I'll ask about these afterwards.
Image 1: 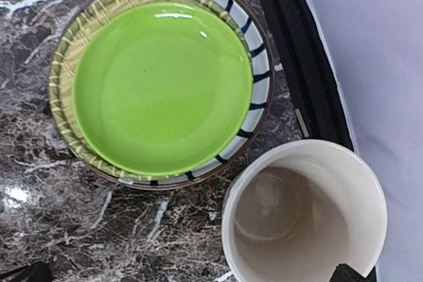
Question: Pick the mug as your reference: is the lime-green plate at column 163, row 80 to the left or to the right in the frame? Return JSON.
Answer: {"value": "left"}

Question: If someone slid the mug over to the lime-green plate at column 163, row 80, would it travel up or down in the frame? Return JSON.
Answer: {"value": "up"}

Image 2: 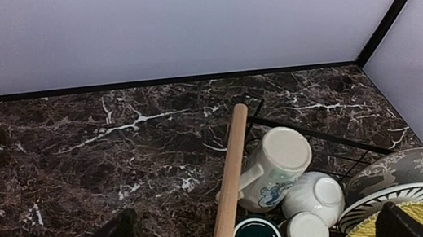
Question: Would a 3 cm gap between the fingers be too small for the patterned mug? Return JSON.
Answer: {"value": true}

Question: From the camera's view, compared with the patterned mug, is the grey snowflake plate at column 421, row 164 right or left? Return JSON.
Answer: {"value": "right"}

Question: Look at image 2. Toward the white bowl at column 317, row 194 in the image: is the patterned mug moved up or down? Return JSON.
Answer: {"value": "down"}

